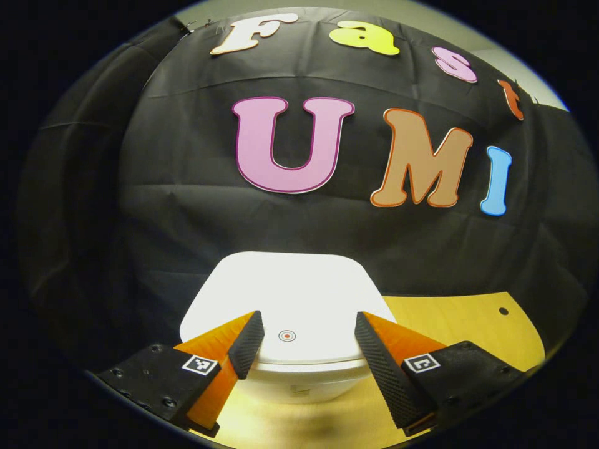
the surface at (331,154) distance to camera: 45 cm
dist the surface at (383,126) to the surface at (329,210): 29 cm
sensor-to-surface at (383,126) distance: 40 cm
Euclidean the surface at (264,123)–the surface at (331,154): 19 cm
